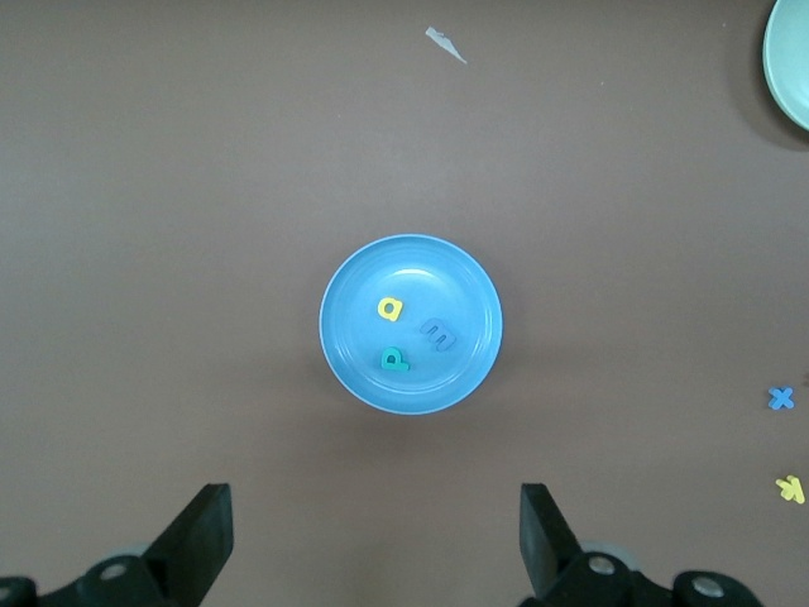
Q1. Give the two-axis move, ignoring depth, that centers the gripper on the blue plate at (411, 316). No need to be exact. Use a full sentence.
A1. The horizontal and vertical correction to target the blue plate at (411, 316) is 1cm right and 2cm up.

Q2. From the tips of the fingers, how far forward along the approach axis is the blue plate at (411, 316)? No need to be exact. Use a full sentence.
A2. Depth-wise, along the approach, the blue plate at (411, 316) lies in front of the fingers by 39cm.

